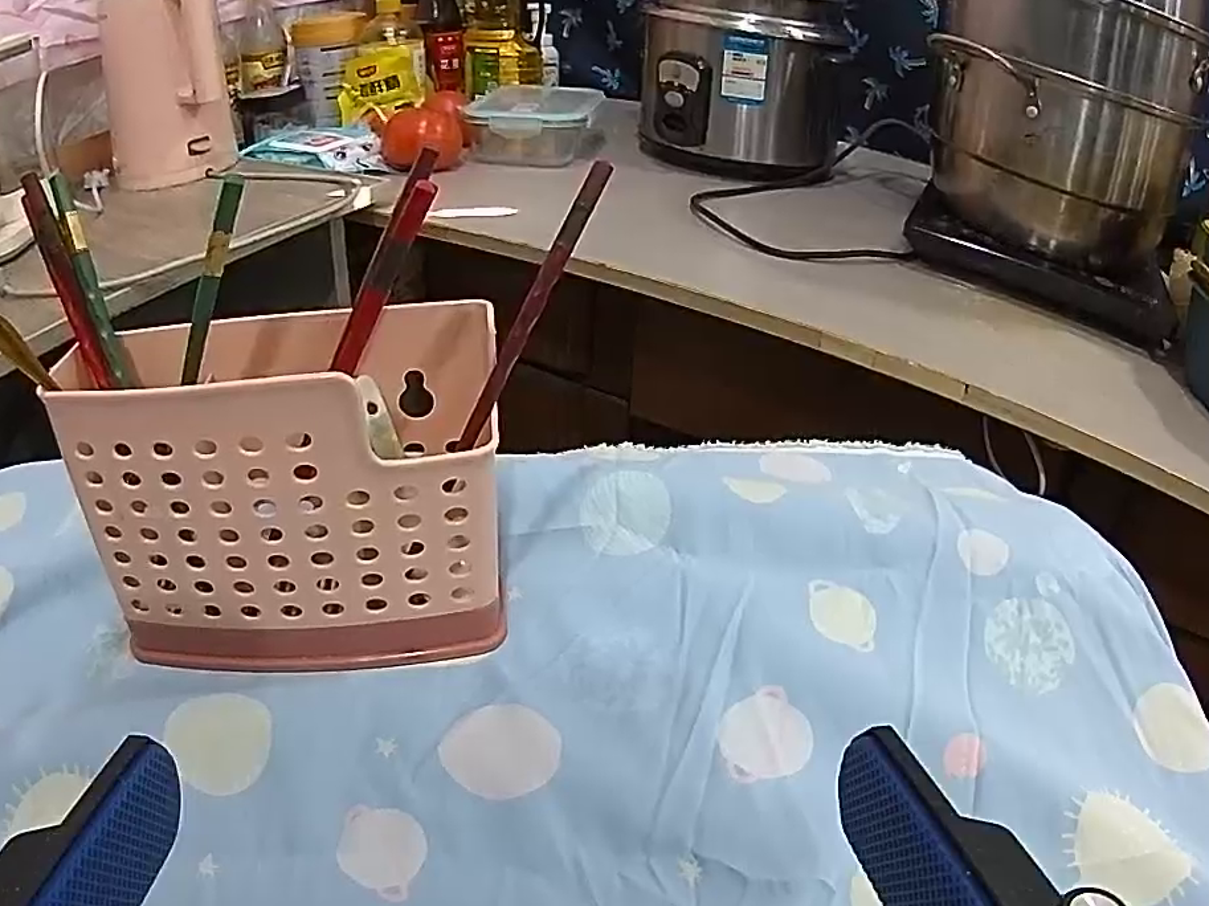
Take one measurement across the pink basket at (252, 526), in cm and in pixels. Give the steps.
True span ≈ 15.9 cm
Edges: (264, 318), (293, 670)
Span in the image = sqrt((293 - 264)^2 + (670 - 318)^2) = 353 px
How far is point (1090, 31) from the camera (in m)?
0.46
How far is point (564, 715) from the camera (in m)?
0.34
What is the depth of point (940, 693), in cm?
32.6
